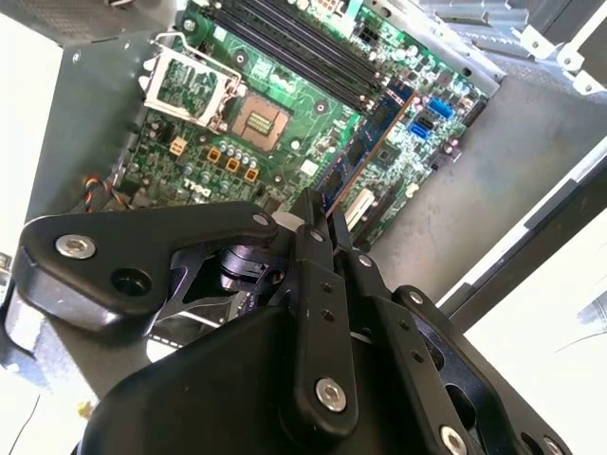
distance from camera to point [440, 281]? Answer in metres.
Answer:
0.279
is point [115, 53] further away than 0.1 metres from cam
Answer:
Yes.
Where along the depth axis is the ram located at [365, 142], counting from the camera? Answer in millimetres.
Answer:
153
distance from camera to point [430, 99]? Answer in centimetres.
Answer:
30.5
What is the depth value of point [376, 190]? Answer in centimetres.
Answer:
35.7
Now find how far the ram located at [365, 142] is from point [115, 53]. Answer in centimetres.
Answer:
16.5
